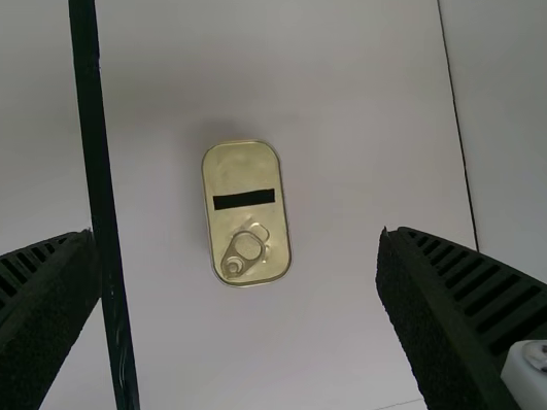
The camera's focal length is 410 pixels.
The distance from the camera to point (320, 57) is 353 millimeters.
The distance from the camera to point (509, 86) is 313 millimeters.
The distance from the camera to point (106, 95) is 318 millimeters.
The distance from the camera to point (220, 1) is 342 millimeters.
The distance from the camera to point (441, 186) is 362 millimeters.
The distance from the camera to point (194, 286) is 315 millimeters.
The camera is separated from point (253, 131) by 336 millimeters.
